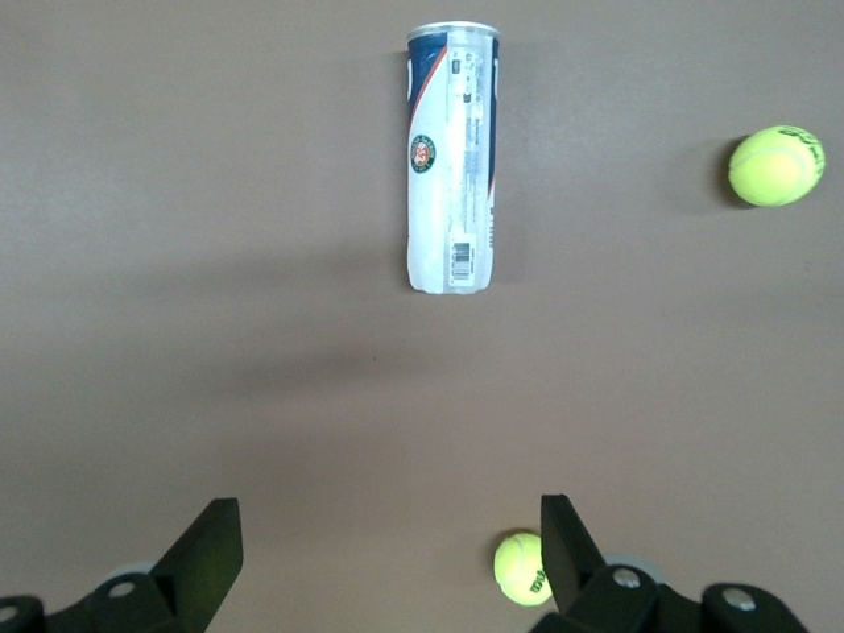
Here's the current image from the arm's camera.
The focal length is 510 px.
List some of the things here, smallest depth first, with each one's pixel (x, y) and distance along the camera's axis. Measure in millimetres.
- tennis ball can: [452, 66]; 380 mm
- yellow tennis ball: [778, 165]; 411 mm
- yellow tennis ball: [517, 563]; 518 mm

